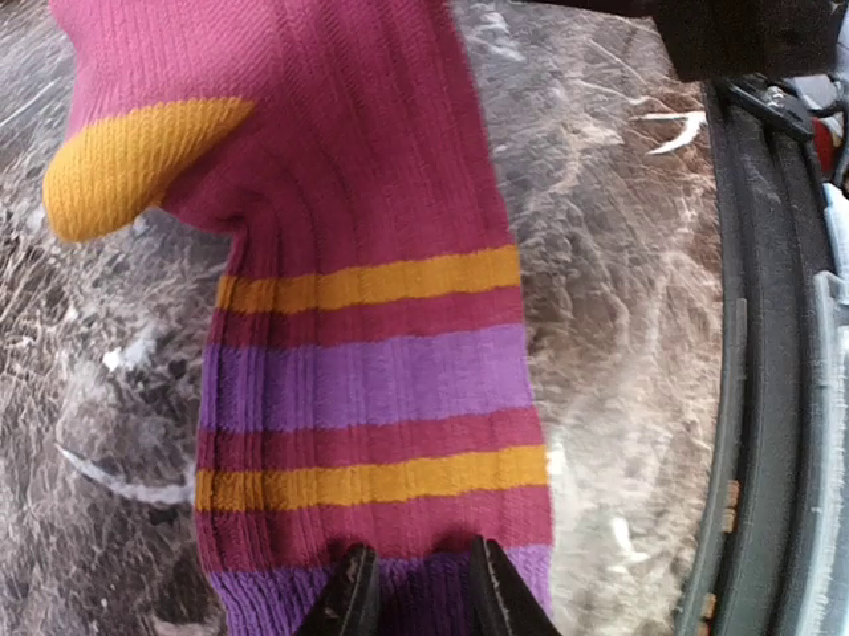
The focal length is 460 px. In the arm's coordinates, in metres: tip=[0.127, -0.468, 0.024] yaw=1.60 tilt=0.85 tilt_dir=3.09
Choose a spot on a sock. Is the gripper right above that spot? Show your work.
Sock: at (308, 129)
Going straight down, the gripper lands at: (421, 555)
Offset right in the picture ≈ -0.026 m
Offset up in the picture ≈ 0.082 m
Picture right, in the arm's axes = (cos(yaw), sin(yaw)) = (cos(1.60), sin(1.60)) = (-0.029, 1.000)
Picture up, in the arm's axes = (-sin(yaw), cos(yaw)) = (-1.000, -0.029)
Move = offset right × picture right + offset up × picture up = -0.026 × (-0.029, 1.000) + 0.082 × (-1.000, -0.029) = (-0.081, -0.028) m
Goal = tip + move = (0.127, -0.468) + (-0.081, -0.028) = (0.046, -0.496) m
Length of the move = √((-0.081)² + (-0.028)²) = 0.086 m
Lined up (within 0.02 m)? 0.086 ≥ 0.02, so no
